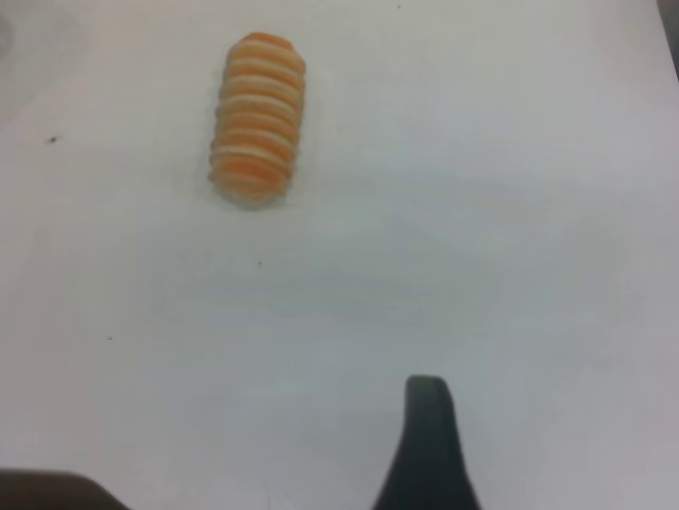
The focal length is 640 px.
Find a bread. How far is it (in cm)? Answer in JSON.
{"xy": [258, 117], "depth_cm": 46.3}
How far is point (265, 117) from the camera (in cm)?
46.5
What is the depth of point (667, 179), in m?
0.51
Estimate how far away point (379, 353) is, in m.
0.44
